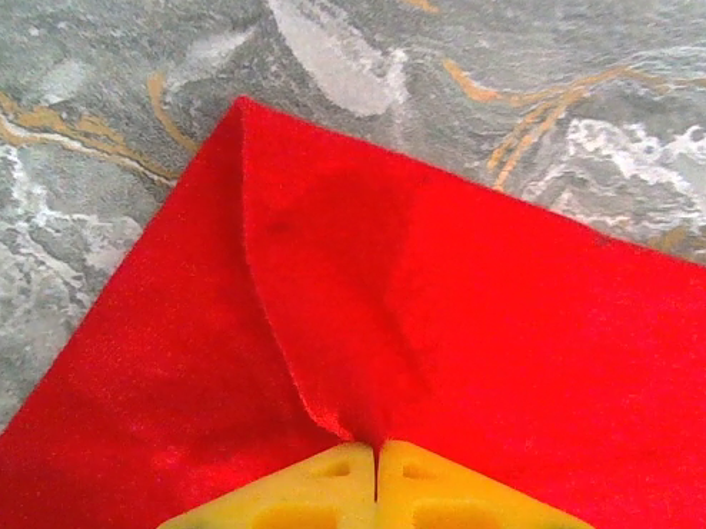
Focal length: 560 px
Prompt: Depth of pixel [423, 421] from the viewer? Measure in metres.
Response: 0.104

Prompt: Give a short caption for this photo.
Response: Gripper pinching fabric on a marbled surface

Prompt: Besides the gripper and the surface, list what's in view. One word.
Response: Cloth

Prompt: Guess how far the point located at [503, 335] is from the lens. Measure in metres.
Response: 0.105

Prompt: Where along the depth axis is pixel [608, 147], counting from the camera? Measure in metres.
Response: 0.107

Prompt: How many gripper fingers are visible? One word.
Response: Two

